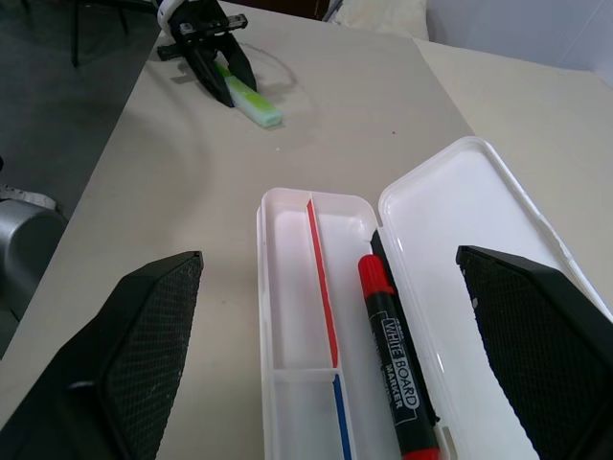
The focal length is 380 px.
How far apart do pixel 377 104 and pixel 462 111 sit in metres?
0.12

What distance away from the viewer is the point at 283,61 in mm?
470

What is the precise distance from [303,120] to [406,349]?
0.26 meters

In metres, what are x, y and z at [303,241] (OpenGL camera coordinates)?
(0.001, -0.009, -0.263)

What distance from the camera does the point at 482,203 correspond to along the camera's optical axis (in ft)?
0.74

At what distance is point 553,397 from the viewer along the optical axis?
0.07 metres

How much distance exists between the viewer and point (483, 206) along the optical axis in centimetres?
22.6

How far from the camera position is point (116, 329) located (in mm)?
62

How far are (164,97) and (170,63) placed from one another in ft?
0.23

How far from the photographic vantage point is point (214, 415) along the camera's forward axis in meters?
0.18

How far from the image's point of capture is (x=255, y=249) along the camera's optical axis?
0.842 ft

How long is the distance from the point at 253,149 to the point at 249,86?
9.3cm

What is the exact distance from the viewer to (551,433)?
65 mm

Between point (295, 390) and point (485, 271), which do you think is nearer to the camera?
point (485, 271)

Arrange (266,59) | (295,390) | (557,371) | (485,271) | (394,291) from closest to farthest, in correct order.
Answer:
1. (557,371)
2. (485,271)
3. (295,390)
4. (394,291)
5. (266,59)

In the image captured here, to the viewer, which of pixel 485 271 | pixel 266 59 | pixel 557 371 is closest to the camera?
pixel 557 371

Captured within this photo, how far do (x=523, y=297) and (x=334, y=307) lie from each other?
165 millimetres

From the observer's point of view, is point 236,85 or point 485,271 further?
point 236,85

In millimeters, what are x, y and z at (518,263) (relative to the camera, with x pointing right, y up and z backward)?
(46, -7, -80)

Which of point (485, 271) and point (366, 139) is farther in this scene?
point (366, 139)

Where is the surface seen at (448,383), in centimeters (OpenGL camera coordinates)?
(7.8, -8.2, -19.9)

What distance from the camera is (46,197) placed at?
1.08 m

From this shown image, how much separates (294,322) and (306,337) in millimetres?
11
